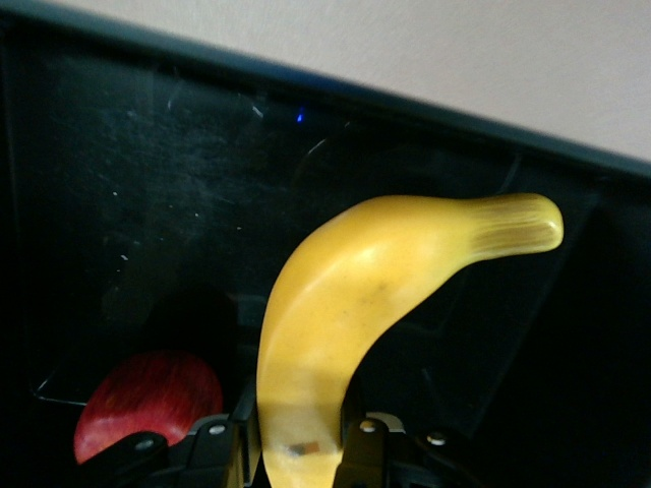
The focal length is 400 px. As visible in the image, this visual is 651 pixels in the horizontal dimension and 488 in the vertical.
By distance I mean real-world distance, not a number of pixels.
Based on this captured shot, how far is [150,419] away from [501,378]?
0.211 m

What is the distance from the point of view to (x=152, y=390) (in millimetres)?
194

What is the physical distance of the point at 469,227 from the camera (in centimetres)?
11.0

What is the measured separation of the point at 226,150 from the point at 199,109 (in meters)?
0.022

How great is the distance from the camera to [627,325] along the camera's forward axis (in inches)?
7.72

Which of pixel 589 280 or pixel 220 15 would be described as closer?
pixel 220 15

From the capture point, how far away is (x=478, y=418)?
0.890 feet

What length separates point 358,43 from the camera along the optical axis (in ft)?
0.574

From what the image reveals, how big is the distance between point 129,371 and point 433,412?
194 millimetres

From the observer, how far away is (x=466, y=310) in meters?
0.236

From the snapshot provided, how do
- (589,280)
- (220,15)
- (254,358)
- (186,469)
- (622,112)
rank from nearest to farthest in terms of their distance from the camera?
(186,469), (220,15), (622,112), (589,280), (254,358)

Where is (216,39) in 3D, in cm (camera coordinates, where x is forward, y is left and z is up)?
(17.2, 4.9, 9.2)

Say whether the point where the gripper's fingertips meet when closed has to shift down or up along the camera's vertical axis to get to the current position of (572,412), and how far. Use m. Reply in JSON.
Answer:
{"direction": "down", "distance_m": 0.030}

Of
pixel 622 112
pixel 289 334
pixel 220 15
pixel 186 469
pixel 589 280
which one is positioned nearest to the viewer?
pixel 186 469

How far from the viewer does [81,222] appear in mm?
202

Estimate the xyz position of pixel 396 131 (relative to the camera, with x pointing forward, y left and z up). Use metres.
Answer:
(0.190, -0.033, 0.056)

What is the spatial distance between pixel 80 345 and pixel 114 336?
0.071 feet

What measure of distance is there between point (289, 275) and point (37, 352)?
0.204 m

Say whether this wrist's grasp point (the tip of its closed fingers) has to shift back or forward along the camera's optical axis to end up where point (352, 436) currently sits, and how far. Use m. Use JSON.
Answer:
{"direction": "back", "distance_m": 0.051}

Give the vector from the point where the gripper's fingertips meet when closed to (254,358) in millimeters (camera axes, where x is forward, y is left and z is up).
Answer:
(79, 35, -6)

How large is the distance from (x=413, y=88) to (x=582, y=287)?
143 millimetres

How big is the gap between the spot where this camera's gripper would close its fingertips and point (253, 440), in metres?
0.034

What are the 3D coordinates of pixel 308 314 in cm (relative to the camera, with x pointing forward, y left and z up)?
(11.4, 0.6, -1.9)

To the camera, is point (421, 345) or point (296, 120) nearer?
point (296, 120)

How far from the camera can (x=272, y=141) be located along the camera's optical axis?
0.190 m

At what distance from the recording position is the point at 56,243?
20.6cm
